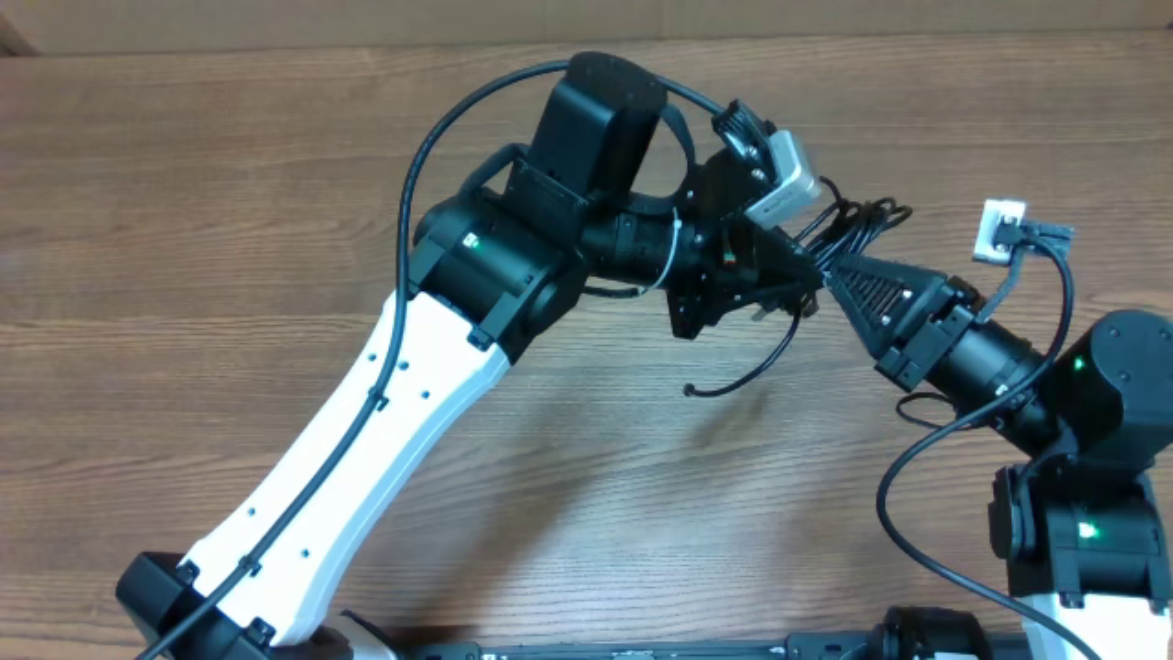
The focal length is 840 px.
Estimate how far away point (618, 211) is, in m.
0.493
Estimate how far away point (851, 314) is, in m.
0.576
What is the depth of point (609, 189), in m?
0.467
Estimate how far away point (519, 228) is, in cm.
44.3
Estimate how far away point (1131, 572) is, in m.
0.465
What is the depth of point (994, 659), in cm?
66.6
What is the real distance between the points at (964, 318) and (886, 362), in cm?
5.5
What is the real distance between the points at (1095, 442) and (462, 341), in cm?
34.8
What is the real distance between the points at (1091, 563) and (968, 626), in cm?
25.5
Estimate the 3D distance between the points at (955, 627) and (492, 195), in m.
0.527
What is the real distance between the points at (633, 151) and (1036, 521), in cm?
31.7
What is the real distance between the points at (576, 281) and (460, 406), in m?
0.091
